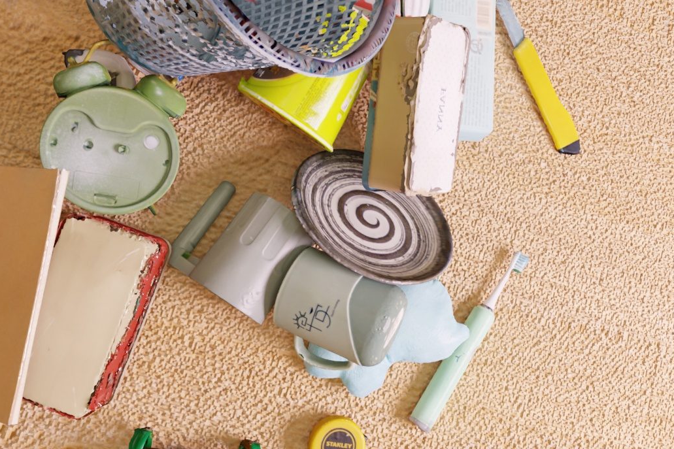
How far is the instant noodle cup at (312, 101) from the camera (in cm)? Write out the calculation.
Opposite edges: (238, 85), (364, 85)
Real size parallel to the image plane ~ 12.4 cm
Size in the image = 364 - 238 = 126 px
Focal length ~ 600 px
Distance = focal length * real size / size in the image = 600 * 12.4 / 126 = 59.0 cm
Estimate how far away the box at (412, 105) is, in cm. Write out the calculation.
Opposite edges: (428, 15), (406, 194)
Real size parallel to the image plane ~ 17.7 cm
Size in the image = sqrt((428 - 406)**2 + (194 - 15)**2) = 180 px
Distance = focal length * real size / size in the image = 600 * 17.7 / 180 = 59.0 cm
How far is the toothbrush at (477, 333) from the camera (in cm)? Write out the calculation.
Opposite edges: (520, 252), (417, 426)
Real size parallel to the image plane ~ 22.1 cm
Size in the image = sqrt((520 - 417)**2 + (426 - 252)**2) = 202 px
Distance = focal length * real size / size in the image = 600 * 22.1 / 202 = 65.6 cm
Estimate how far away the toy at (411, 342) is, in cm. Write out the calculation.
Opposite edges: (309, 374), (450, 296)
Real size parallel to the image plane ~ 16.7 cm
Size in the image = sqrt((450 - 309)**2 + (374 - 296)**2) = 161 px
Distance = focal length * real size / size in the image = 600 * 16.7 / 161 = 62.2 cm
